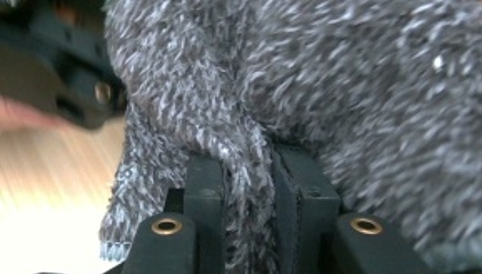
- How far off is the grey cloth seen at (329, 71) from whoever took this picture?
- ~92mm.
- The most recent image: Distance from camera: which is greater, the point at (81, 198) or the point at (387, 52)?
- The point at (81, 198).
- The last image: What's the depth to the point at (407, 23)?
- ~89mm.
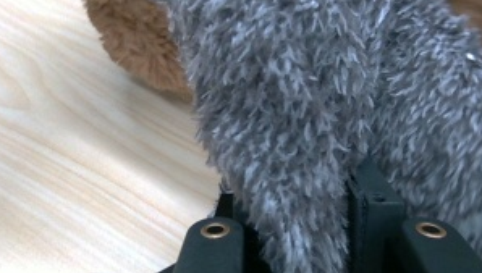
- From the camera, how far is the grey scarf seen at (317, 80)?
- ~79mm.
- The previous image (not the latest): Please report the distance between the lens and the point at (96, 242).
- ~177mm.
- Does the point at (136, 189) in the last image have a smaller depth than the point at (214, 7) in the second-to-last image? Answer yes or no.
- No.
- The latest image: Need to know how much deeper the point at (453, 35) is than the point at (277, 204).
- ~25mm.
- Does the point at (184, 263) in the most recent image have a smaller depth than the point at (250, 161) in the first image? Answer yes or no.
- Yes.
